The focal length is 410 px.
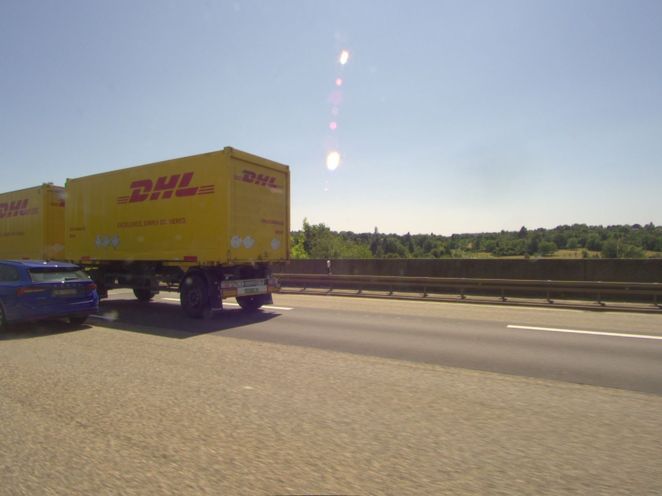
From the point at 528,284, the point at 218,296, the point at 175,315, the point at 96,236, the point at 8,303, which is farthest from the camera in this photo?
the point at 528,284

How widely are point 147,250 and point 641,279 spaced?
14737 millimetres

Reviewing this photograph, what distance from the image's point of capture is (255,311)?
38.5ft

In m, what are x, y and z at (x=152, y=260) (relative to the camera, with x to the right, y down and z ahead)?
(-5.02, 0.33, 11.25)

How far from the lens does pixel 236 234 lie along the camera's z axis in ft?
31.3

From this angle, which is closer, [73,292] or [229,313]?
[73,292]

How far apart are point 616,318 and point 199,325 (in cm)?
1036

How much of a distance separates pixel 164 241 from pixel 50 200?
6.60m

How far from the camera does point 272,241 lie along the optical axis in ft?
35.5

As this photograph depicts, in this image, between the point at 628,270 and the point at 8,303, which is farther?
the point at 628,270

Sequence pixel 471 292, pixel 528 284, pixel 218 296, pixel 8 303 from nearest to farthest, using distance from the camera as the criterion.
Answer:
pixel 8 303 < pixel 218 296 < pixel 528 284 < pixel 471 292

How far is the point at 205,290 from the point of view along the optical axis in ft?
33.0

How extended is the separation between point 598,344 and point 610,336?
1282mm

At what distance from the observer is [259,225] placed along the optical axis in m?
10.4

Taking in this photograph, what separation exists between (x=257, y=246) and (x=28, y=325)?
5.34 m

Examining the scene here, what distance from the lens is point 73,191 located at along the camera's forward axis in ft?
42.9

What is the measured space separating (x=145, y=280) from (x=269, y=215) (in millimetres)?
6054

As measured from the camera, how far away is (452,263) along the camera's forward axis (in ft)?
51.1

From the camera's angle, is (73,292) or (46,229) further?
(46,229)

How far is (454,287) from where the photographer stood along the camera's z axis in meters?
14.4

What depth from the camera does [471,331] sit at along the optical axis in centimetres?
868

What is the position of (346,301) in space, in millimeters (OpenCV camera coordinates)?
(542, 1822, 14315)

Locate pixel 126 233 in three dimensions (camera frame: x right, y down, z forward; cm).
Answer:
(-592, -41, 1153)
